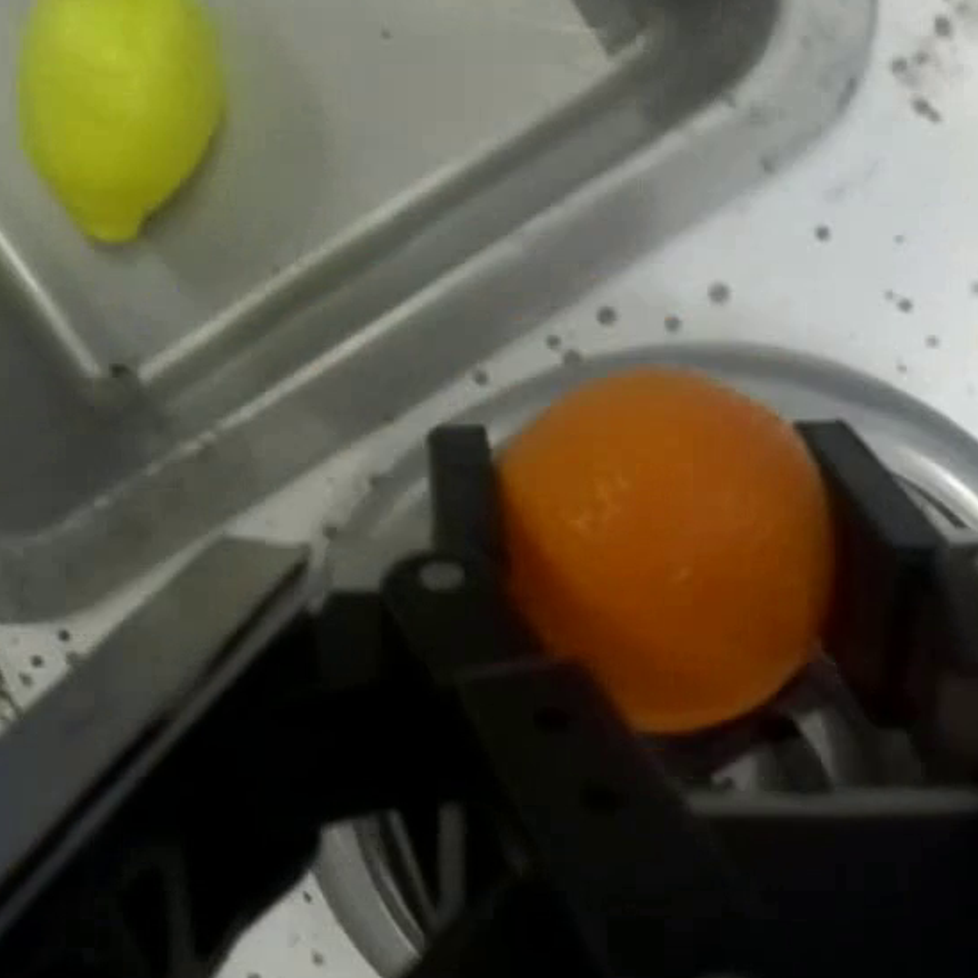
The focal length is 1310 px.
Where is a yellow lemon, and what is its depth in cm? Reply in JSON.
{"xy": [116, 63], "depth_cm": 23.6}
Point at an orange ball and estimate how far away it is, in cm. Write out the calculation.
Position in the image: (661, 485)
Edges: (652, 369), (686, 731)
Size in the image = √((686 − 652)² + (731 − 369)²) = 364 px
Real size ≈ 4.4 cm
Distance = focal length × real size / size in the image = 1310 × 4.4 / 364 = 15.8 cm
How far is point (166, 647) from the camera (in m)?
0.113
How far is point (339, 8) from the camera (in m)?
0.261
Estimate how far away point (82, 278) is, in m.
0.277
